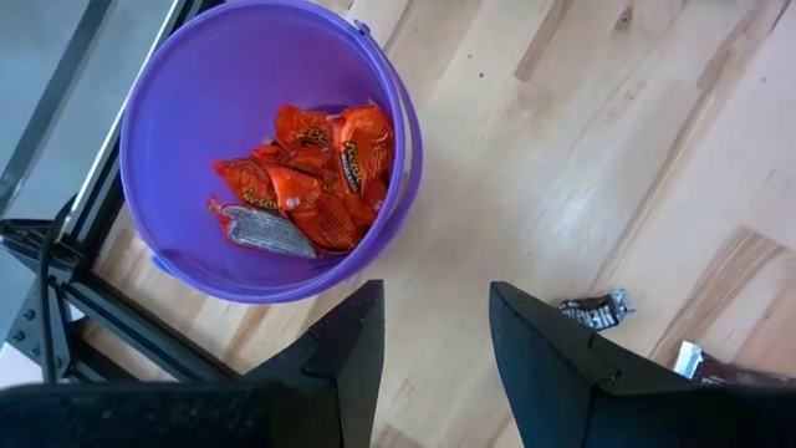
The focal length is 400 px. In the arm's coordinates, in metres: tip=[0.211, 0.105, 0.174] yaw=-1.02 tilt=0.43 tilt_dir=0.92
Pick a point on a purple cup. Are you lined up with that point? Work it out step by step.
Purple cup: at (268, 148)
Where the gripper would land: (458, 266)
Error right in the image ~ -0.132 m
Error up in the image ~ 0.083 m
Image right, in the arm's axes = (cos(yaw), sin(yaw)) = (cos(-1.02), sin(-1.02)) = (0.523, -0.852)
Image up, in the arm's axes = (-sin(yaw), cos(yaw)) = (0.852, 0.523)
Move = error right * image right + error up * image up = -0.132 * (0.523, -0.852) + 0.083 * (0.852, 0.523) = (0.002, 0.156) m
Goal = tip + move = (0.211, 0.105) + (0.002, 0.156) = (0.213, 0.261) m
Length of the move = sqrt(0.002**2 + 0.156**2) = 0.156 m
Lined up (within 0.02 m)? 0.156 >= 0.02, so no
